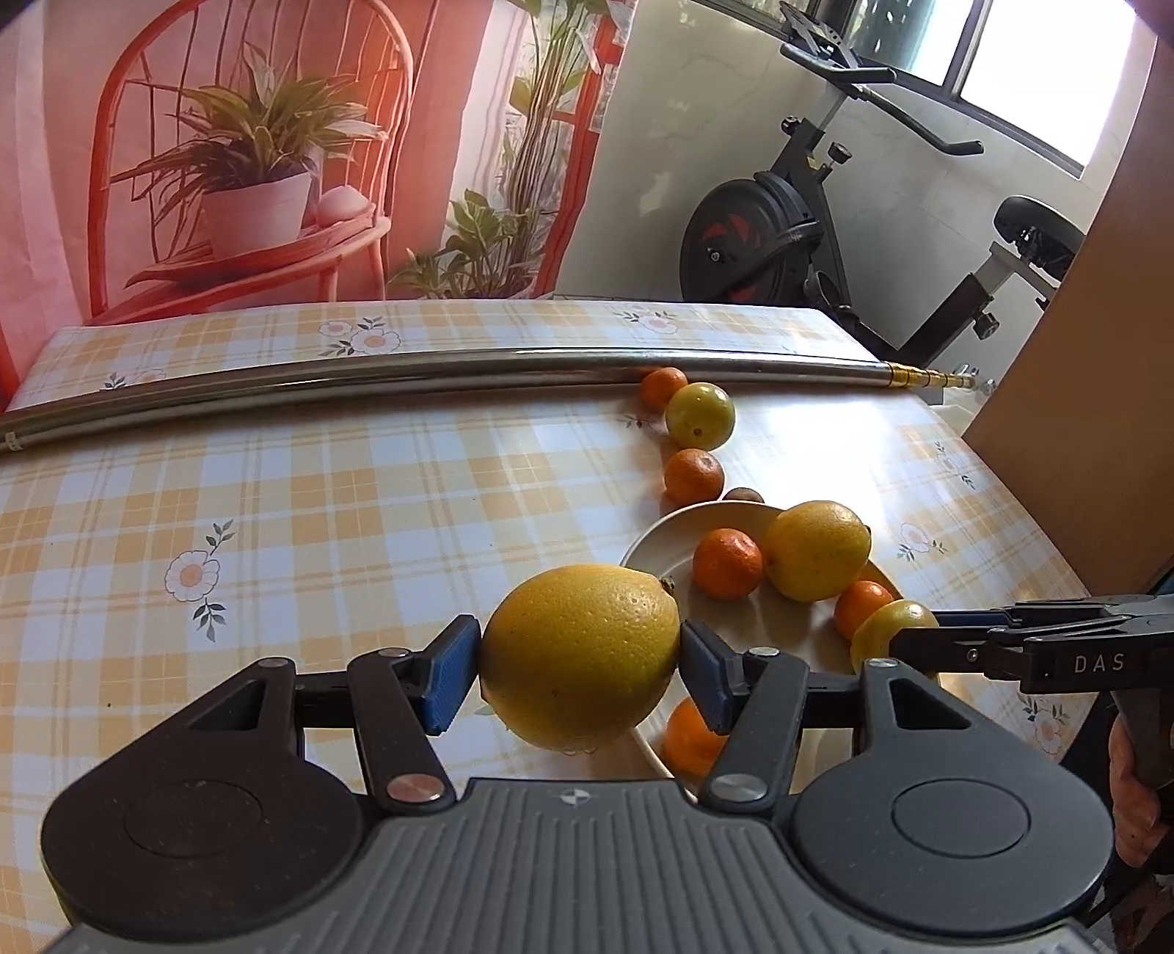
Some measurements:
hey which is further back, the exercise bike or the yellow-green fruit @ (577, 657)
1. the yellow-green fruit
2. the exercise bike
2. the exercise bike

Using depth, how far is the yellow-green fruit @ (577, 657) from the exercise bike @ (760, 240)?
1. 1325 millimetres
2. 634 millimetres
1. 1325 millimetres

Could you estimate how far the cream plate is from the camera?
1. 159 millimetres
2. 281 millimetres
2. 281 millimetres

